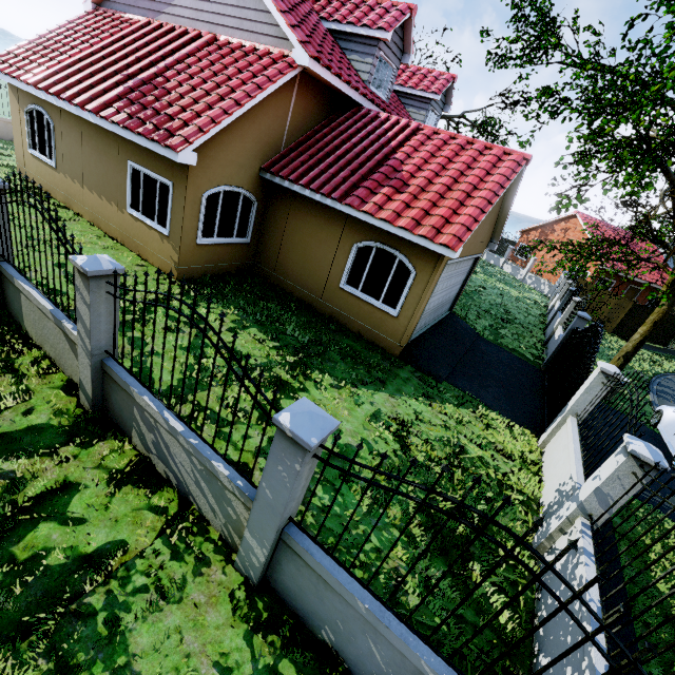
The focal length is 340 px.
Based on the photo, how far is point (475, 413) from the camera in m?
8.51

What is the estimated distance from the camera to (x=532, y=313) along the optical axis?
20.2m

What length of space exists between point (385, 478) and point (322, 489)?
3.75 feet

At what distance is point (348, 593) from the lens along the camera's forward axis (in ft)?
10.2

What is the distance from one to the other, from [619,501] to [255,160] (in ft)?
35.8

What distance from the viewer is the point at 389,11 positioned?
11.5m

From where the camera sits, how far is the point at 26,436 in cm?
442

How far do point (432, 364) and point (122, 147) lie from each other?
418 inches

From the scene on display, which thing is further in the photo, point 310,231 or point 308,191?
point 310,231

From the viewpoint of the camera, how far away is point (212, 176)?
8883mm

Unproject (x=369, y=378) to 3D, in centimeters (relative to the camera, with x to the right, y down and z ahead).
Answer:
(79, 100, 828)

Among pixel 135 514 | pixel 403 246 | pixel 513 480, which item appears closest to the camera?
pixel 135 514

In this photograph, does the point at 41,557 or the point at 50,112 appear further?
the point at 50,112

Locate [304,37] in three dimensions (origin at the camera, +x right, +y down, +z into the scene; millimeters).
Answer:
(-871, -7870, 8852)

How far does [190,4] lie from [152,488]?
46.3 feet

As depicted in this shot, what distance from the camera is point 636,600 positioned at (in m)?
5.36

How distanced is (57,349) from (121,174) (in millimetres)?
6712

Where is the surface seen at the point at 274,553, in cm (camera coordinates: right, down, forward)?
(-67, 230, 360)

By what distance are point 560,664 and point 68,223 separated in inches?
583

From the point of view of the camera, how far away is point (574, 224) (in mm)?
30297

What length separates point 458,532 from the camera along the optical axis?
200 inches

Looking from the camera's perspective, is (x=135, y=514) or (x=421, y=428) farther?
(x=421, y=428)

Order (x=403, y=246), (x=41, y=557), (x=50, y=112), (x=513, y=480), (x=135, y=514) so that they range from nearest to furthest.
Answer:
(x=41, y=557) < (x=135, y=514) < (x=513, y=480) < (x=403, y=246) < (x=50, y=112)
